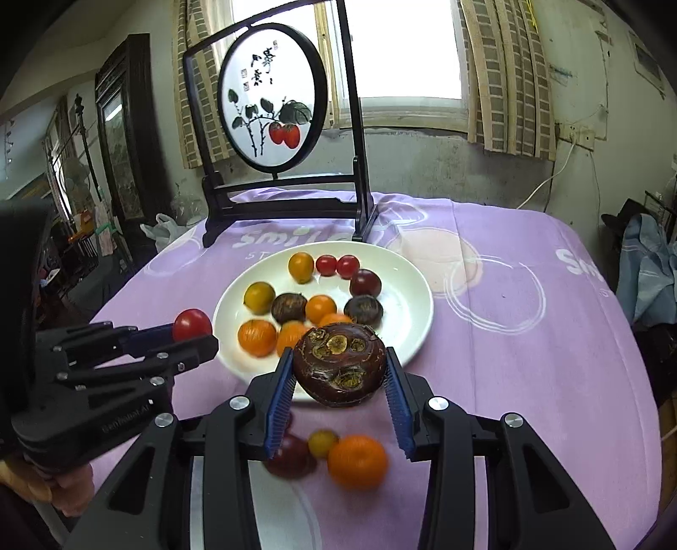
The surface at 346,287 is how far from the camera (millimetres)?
350 mm
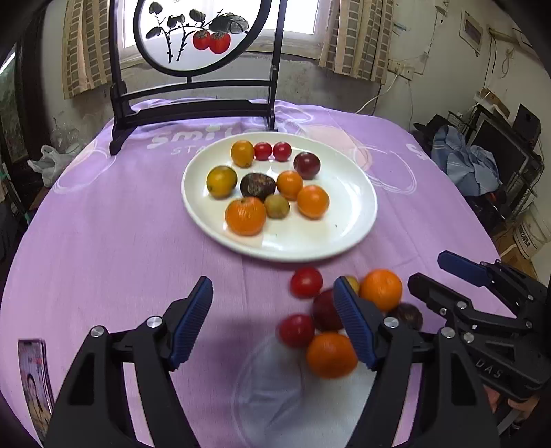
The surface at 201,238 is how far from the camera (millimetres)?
229 mm
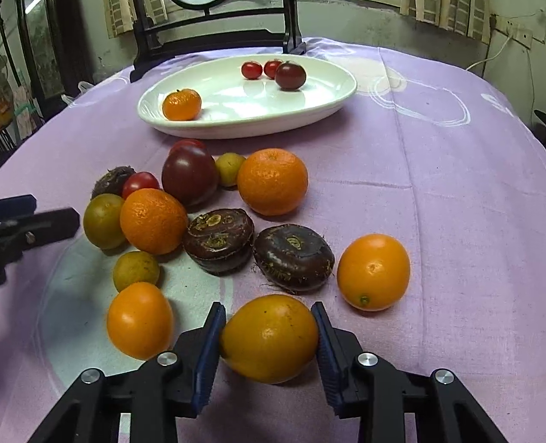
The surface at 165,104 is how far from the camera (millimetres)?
250 mm
